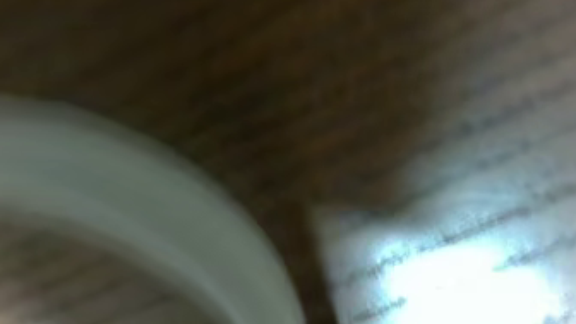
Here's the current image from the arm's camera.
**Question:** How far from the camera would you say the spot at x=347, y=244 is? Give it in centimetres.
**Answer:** 9

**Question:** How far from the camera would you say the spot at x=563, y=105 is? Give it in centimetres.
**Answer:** 8

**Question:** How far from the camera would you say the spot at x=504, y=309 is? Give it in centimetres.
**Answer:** 9

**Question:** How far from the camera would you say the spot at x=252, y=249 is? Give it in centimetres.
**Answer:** 9

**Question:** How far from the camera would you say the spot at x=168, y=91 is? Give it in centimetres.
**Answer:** 8

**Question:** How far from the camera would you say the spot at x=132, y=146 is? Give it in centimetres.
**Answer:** 8

